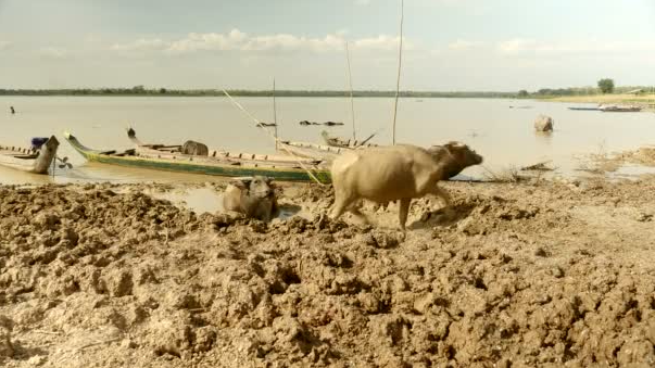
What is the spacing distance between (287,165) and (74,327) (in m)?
8.84

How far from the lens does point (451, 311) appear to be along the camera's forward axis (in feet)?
14.6

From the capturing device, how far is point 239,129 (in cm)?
3330

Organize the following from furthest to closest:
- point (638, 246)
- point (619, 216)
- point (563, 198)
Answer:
1. point (563, 198)
2. point (619, 216)
3. point (638, 246)

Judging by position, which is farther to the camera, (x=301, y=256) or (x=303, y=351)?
(x=301, y=256)

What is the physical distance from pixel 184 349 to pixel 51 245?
2928mm

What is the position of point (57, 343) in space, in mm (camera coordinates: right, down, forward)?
(-2050, 1210, 4038)

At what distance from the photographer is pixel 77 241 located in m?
6.14

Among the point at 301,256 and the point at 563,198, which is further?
the point at 563,198

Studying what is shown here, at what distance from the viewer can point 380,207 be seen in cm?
924

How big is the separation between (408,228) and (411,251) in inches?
88.3

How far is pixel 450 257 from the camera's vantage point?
5.52m

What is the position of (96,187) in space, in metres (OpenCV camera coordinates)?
(-5.10, 0.07, 11.74)

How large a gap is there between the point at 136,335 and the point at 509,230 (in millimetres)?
5112

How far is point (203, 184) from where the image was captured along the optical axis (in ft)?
42.4

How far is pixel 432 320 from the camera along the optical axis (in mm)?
4229

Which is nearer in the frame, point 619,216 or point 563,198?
point 619,216

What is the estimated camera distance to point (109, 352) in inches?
153

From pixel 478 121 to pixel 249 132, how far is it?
73.7 feet

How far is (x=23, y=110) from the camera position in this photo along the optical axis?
5399cm

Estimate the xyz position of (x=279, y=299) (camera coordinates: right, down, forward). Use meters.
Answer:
(-0.41, 0.99, 4.58)

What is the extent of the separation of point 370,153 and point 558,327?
3725 millimetres

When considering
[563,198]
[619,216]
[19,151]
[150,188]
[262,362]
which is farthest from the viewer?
[19,151]
